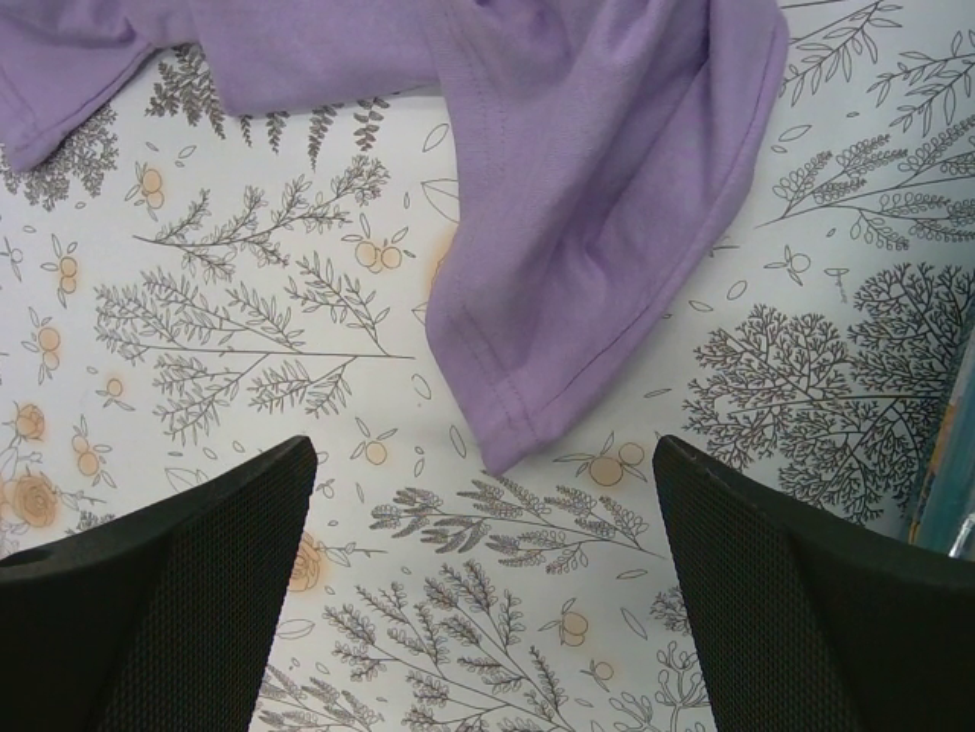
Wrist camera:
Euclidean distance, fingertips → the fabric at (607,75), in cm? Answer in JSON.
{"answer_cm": 9.7}
